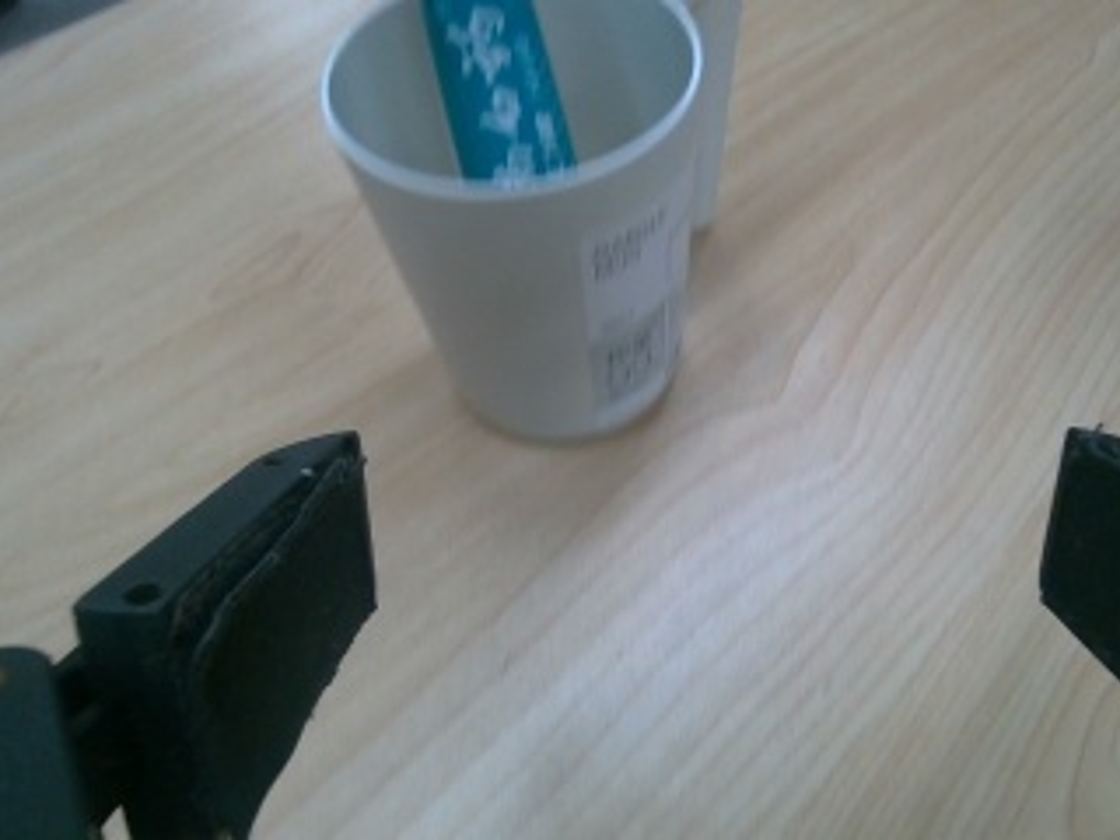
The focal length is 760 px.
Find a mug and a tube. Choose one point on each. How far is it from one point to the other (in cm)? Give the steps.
Mug: pixel (530, 246), depth ≈ 14.1 cm
Tube: pixel (498, 85), depth ≈ 15.3 cm
Offset in the image plane ≈ 3.6 cm
Depth offset = 15.3 - 14.1 = 1.2 cm
Total distance = sqrt(offset in the image plane^2 + depth offset^2) = sqrt(3.6^2 + 1.2^2) = 3.8 cm
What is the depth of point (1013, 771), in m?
0.170
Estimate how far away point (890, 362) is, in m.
0.228
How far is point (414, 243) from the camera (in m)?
0.149
